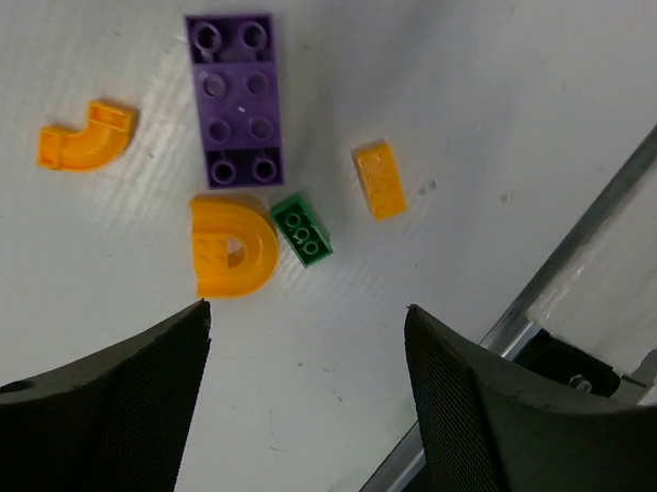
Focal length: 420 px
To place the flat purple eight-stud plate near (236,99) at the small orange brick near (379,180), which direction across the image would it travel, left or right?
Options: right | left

right

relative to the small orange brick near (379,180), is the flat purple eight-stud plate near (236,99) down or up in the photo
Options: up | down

up

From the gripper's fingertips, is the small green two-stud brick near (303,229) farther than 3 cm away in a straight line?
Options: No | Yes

Yes

